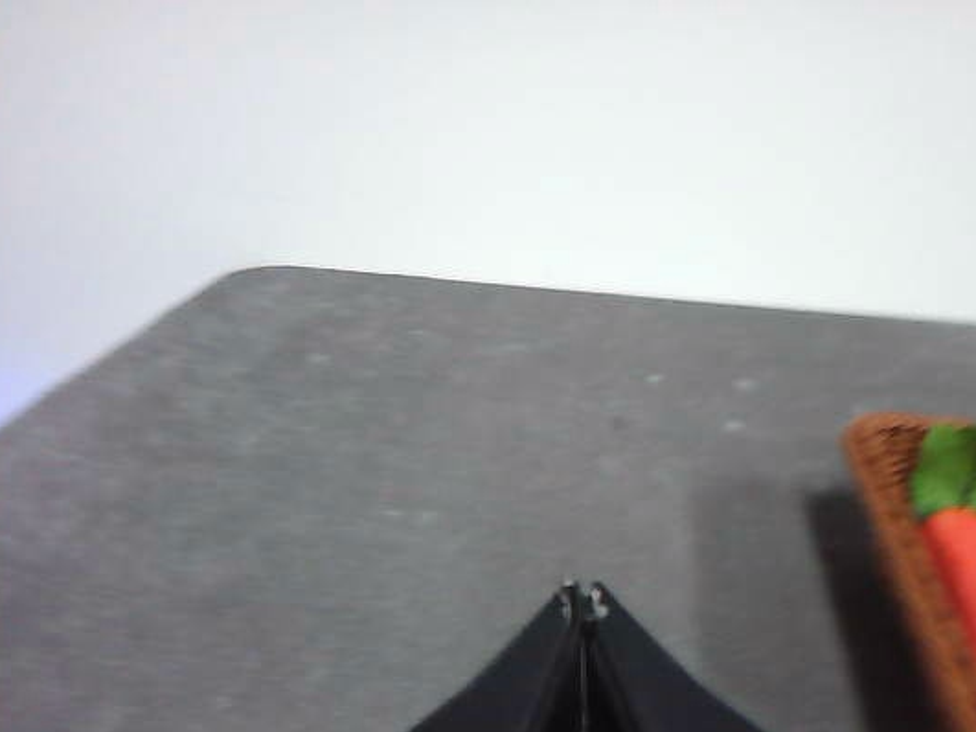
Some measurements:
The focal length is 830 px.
> Should you shift left or right to be lined up with the basket seen at 901,552? Return JSON.
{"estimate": "right"}
> Measured only along the gripper's pointing direction, how far away from the fingertips is the basket seen at 901,552 in inches? Return JSON.
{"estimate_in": 6.1}
